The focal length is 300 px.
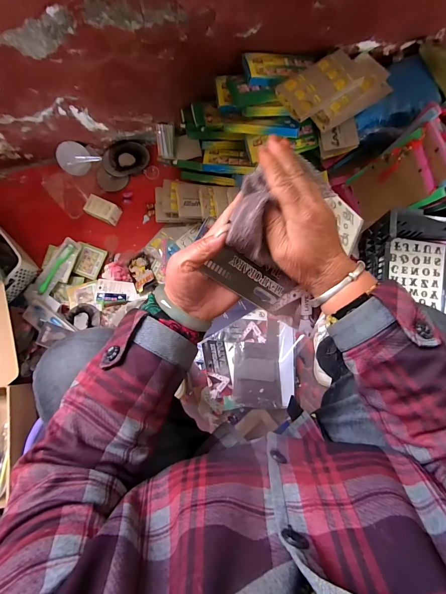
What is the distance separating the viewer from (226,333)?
78.0cm

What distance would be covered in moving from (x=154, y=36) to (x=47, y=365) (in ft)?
2.190

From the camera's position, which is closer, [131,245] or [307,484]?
[307,484]

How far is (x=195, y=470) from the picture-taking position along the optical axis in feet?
0.919

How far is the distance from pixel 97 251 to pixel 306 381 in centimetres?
68.8

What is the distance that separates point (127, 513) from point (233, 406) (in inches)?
21.04

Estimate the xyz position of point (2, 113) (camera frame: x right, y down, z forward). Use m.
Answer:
(-0.526, -0.438, 0.708)

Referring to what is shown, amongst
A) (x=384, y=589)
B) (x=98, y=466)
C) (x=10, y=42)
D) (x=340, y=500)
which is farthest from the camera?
(x=10, y=42)

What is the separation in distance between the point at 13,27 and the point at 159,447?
2.495ft

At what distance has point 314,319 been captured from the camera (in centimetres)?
35.3

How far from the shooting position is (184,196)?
2.493 ft

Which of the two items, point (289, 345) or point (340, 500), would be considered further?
point (289, 345)

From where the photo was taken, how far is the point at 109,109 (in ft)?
2.519

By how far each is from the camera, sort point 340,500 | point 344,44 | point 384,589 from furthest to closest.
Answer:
point 344,44, point 340,500, point 384,589

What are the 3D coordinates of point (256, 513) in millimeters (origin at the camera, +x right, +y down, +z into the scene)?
(26, 170, 232)

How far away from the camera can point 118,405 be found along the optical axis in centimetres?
28.3

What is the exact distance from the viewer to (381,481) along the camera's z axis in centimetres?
23.4

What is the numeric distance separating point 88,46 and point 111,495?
0.781 m

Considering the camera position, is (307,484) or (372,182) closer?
(307,484)

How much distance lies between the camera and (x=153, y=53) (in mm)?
641

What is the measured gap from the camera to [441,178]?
626 mm

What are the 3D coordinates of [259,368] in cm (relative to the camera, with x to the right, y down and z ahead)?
(9.3, 18.4, 75.6)

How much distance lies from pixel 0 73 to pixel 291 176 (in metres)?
0.720
